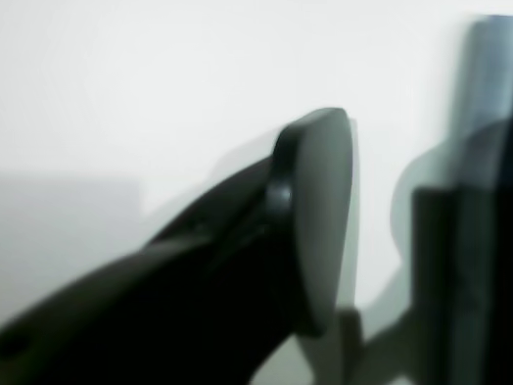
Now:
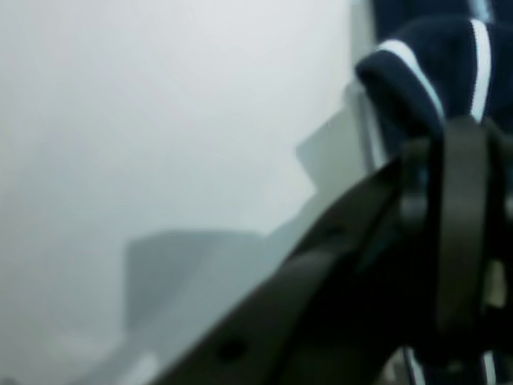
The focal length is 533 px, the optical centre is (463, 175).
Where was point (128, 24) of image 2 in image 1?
out of view
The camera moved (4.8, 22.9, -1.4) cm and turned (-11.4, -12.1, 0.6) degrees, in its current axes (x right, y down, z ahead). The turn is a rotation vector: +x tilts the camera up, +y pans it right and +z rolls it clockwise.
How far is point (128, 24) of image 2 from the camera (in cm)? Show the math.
In image 1: out of view, so can't triangulate
Depth ~ 20.1 cm
